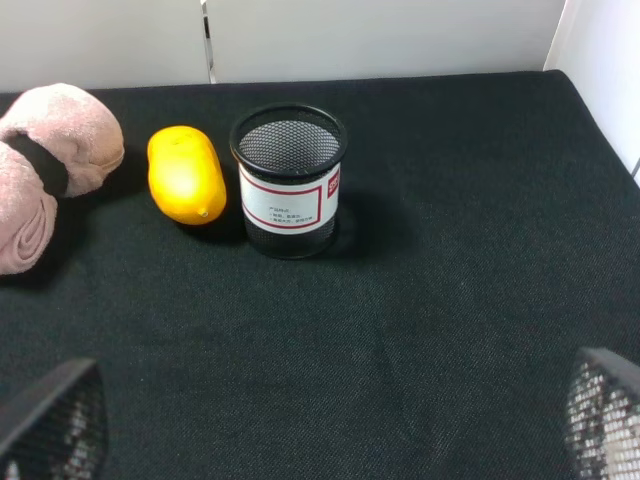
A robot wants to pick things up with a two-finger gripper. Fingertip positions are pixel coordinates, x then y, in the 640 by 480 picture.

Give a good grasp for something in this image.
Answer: [[140, 199], [223, 161]]

